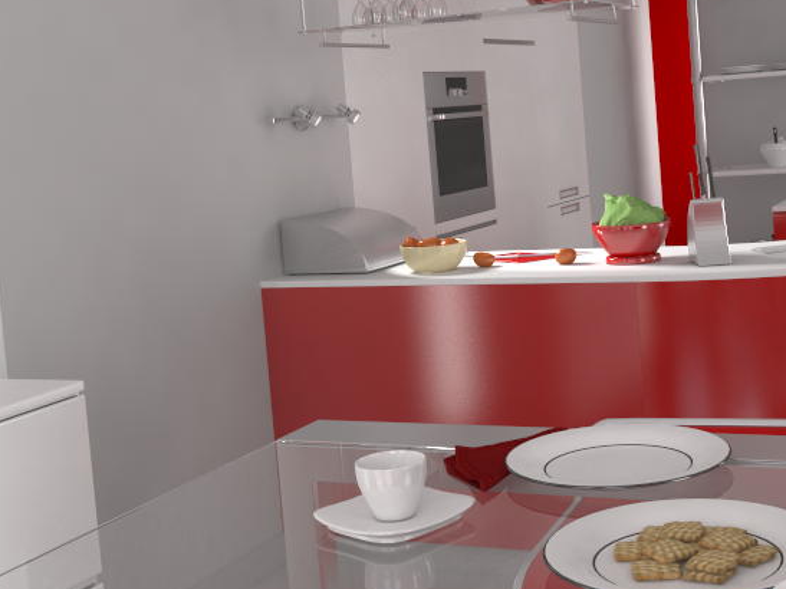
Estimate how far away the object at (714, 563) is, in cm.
93.0
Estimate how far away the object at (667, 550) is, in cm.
95.9
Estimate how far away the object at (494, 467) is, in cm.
128.5
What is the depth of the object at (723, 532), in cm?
99.8
